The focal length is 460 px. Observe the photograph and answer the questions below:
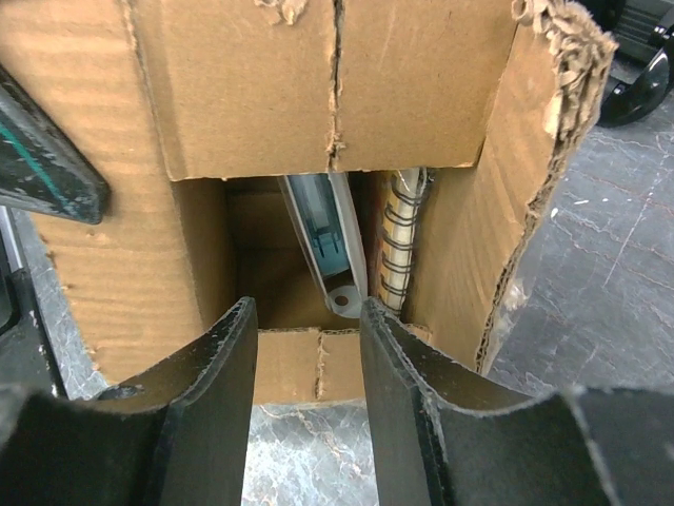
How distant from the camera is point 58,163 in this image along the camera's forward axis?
0.385ft

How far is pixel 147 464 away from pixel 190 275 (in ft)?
0.331

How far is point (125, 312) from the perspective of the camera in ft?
0.515

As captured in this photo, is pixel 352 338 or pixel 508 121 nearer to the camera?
pixel 508 121

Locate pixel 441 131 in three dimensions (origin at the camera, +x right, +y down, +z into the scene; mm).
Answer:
(28, -32, 122)

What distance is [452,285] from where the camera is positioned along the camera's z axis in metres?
0.155

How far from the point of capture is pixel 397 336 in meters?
0.107

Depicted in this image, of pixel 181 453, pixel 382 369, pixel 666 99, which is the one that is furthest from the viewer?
pixel 666 99

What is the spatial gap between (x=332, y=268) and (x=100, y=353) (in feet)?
0.315

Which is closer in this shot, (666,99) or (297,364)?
(297,364)

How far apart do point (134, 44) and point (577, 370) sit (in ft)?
0.822

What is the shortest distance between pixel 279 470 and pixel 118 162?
20.0 cm

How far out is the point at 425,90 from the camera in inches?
4.52

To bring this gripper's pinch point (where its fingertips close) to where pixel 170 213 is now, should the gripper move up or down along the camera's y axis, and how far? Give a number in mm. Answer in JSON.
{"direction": "up", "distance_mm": 29}

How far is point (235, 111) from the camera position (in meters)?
0.114

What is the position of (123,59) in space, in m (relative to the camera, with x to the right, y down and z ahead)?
(-0.050, -0.046, 0.105)

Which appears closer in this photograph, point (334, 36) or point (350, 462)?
point (334, 36)

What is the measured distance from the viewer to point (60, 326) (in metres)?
0.335

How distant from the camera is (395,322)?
0.119m

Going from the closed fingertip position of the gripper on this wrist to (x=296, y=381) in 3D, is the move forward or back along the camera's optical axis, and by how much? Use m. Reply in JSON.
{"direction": "forward", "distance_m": 0.042}

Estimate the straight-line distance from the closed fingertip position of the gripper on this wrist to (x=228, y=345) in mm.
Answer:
52

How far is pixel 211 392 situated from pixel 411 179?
10.3 cm

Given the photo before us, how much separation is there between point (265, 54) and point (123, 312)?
4.04 inches

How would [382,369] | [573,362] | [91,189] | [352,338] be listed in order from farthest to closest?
[573,362], [352,338], [91,189], [382,369]

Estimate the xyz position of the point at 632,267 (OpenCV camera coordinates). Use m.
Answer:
(0.166, 0.008, 0.264)

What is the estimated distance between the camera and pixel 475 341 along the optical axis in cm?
14.3

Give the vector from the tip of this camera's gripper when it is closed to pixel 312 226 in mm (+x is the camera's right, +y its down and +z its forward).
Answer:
(0, -28, 27)
